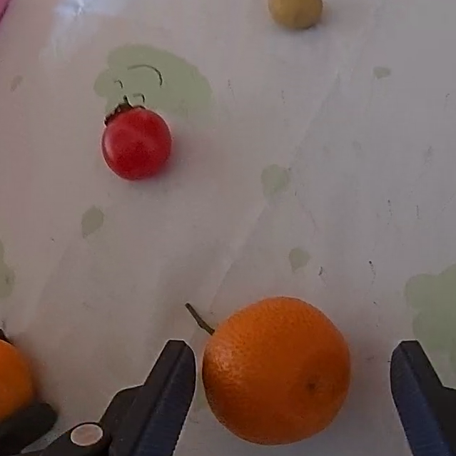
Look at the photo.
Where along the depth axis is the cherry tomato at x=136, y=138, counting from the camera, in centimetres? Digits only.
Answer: 15.5
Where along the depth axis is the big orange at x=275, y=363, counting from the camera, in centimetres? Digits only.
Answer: 10.6
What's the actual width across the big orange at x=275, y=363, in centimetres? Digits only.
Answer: 4.1
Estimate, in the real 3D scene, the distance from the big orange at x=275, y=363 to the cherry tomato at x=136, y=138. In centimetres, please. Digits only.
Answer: 10.0
